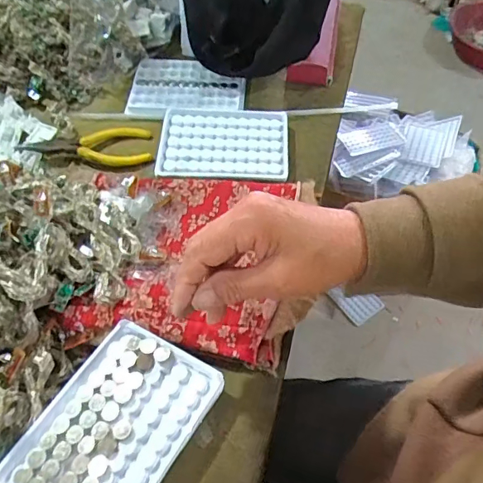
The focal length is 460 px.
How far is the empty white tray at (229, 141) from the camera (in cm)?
48.0
